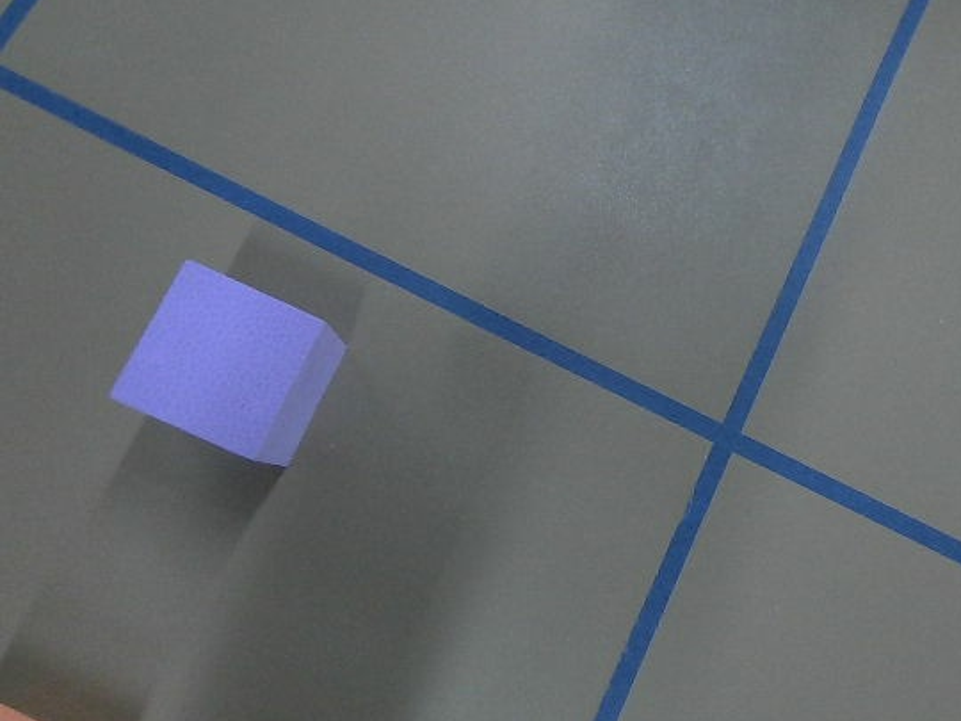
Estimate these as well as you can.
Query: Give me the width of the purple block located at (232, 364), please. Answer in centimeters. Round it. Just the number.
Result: 8
